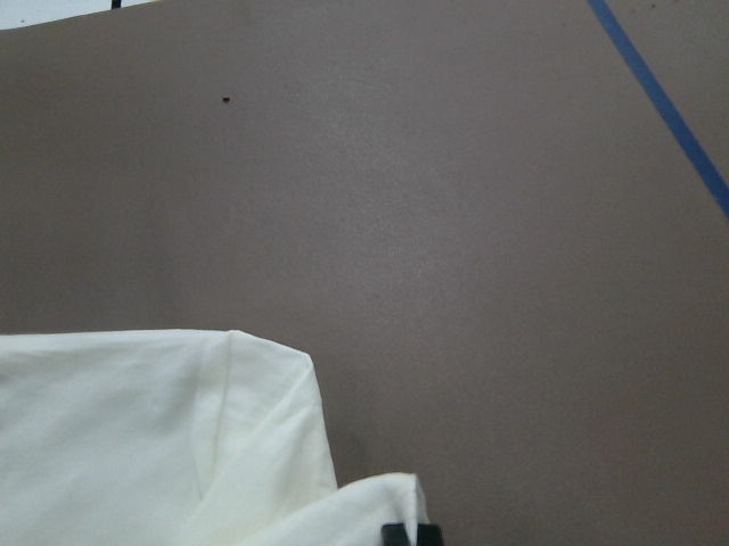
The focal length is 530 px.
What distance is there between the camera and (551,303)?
22.8 cm

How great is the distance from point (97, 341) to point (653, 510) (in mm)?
224

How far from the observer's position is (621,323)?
8.85 inches

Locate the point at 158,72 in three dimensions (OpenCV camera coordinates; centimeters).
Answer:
(-10.7, -10.3, 27.2)

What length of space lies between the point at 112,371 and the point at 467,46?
23.9 centimetres

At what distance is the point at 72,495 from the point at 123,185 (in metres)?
0.133

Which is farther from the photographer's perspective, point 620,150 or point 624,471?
point 620,150

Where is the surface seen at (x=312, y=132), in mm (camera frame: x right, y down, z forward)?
(-26, -69, 261)

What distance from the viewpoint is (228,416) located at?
0.203 m

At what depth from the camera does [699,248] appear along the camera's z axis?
24.1cm

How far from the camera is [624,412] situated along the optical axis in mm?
209

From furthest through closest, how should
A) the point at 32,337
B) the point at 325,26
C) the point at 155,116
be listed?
the point at 325,26 > the point at 155,116 > the point at 32,337

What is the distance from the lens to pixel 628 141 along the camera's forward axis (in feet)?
0.870

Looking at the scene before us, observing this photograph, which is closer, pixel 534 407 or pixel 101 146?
pixel 534 407

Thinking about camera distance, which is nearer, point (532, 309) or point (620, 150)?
point (532, 309)

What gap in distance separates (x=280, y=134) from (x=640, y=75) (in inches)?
7.70

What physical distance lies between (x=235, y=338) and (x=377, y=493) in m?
0.083

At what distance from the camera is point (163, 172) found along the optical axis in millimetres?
248

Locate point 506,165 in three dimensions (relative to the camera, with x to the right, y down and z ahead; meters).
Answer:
(0.068, -0.052, 0.256)

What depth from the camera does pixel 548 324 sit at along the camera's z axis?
0.734ft

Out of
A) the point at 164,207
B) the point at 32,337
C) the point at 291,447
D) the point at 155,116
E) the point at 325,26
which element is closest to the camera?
the point at 291,447

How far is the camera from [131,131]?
0.841 ft

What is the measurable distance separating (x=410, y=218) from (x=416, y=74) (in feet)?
0.288
